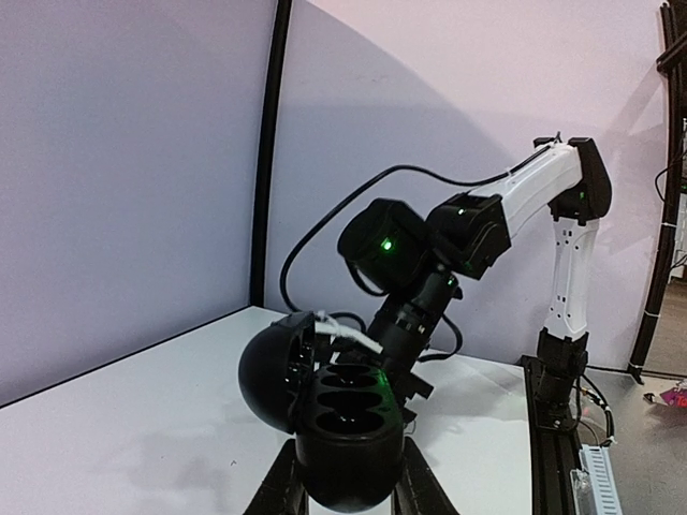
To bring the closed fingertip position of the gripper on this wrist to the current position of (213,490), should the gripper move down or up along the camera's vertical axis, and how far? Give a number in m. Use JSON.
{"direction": "down", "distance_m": 0.207}

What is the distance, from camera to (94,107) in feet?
1.643

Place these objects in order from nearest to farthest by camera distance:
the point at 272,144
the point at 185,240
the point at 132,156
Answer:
the point at 132,156
the point at 185,240
the point at 272,144

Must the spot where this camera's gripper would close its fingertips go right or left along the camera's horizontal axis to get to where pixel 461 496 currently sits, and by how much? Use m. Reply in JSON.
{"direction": "right", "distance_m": 0.146}

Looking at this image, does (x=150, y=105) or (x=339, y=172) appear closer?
(x=150, y=105)

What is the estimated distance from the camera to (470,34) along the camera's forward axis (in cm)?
71.5

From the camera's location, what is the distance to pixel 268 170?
972 mm

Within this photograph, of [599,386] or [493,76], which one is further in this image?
[493,76]

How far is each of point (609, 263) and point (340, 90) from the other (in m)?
0.765

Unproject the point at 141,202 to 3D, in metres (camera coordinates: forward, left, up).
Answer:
(0.641, 0.378, 0.111)

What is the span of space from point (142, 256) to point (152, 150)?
21.1cm

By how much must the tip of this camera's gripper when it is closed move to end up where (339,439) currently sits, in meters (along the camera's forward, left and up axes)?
(-0.027, 0.002, 0.019)

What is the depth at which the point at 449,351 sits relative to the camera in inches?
32.92

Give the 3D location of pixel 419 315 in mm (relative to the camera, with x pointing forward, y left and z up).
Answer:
(334, -77, -53)

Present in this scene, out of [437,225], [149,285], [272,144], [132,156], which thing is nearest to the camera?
[437,225]

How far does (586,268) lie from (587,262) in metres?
0.010

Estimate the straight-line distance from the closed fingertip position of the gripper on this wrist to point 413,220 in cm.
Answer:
25.4

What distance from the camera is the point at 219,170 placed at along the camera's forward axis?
2.730ft

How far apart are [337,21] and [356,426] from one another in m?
1.017

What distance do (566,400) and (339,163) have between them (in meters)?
0.728

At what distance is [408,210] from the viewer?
317mm

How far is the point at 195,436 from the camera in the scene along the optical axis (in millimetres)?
434

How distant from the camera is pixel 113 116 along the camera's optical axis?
0.540 metres

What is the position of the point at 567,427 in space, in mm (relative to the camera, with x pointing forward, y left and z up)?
(469, -371, -270)

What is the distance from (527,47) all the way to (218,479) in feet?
3.225

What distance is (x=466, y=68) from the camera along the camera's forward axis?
2.412 ft

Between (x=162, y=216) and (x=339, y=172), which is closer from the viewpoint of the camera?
(x=162, y=216)
